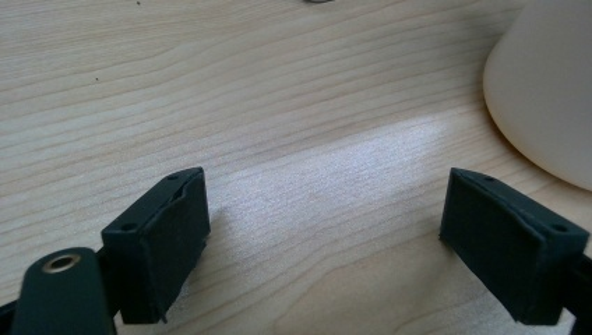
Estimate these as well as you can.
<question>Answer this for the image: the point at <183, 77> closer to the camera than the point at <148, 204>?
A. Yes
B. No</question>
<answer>B</answer>
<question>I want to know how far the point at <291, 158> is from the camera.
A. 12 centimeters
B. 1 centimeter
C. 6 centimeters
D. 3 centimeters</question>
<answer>A</answer>
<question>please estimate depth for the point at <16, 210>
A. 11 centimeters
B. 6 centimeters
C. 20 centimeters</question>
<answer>A</answer>
